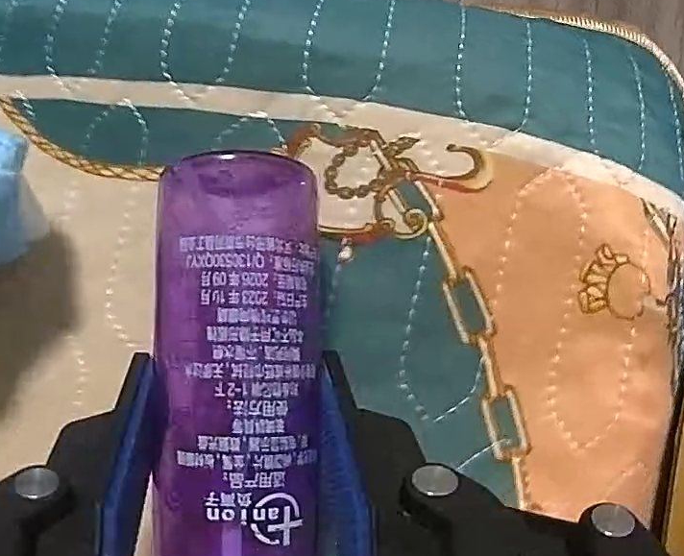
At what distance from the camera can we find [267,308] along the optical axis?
3.99 inches

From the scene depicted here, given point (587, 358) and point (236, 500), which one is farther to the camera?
point (587, 358)

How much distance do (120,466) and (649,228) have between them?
0.133 metres

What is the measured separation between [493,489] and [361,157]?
3.27 inches

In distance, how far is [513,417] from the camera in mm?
130

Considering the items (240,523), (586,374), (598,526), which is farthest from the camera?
(586,374)

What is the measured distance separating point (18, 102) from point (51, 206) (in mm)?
36

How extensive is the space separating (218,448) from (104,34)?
11.8 centimetres

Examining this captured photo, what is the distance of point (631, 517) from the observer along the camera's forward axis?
75mm

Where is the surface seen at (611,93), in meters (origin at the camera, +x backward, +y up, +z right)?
(-0.146, 0.048, 0.076)

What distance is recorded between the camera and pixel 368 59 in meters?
0.140

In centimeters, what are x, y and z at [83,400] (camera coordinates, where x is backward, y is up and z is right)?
(-13.7, -3.2, -6.4)

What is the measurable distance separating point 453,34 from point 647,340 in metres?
0.091

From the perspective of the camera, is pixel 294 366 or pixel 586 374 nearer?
pixel 294 366

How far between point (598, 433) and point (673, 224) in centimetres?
5.9

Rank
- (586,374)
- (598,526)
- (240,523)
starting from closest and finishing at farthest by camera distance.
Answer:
(598,526) < (240,523) < (586,374)

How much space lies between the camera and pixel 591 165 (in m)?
0.139

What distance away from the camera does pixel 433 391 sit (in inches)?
5.17

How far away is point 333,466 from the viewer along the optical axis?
97 mm

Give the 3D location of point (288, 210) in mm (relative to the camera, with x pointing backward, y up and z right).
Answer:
(-105, 12, -9)

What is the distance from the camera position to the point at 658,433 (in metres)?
0.130

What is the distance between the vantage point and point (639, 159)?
14.3 centimetres

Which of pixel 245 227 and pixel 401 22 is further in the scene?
pixel 401 22
